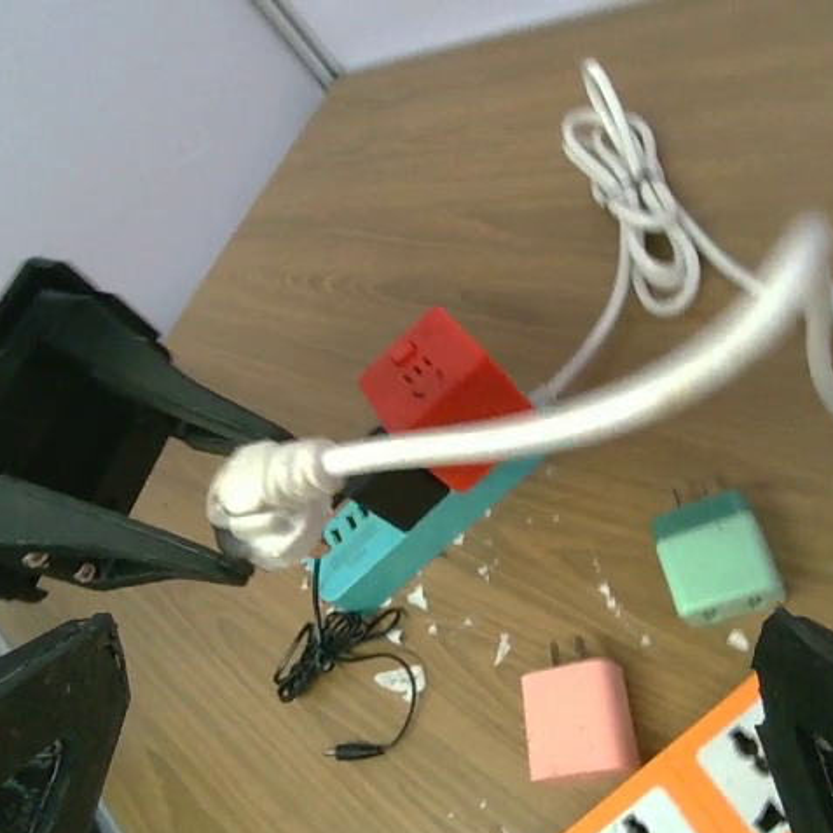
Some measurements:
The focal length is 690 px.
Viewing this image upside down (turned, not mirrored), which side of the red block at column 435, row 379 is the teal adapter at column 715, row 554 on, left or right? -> left
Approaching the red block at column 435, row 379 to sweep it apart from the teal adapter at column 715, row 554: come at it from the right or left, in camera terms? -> right
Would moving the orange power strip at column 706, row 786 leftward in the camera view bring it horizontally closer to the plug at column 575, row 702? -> yes
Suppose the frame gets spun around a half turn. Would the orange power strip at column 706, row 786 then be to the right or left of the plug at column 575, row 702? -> left
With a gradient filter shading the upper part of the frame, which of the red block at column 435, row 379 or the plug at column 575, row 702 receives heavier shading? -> the red block
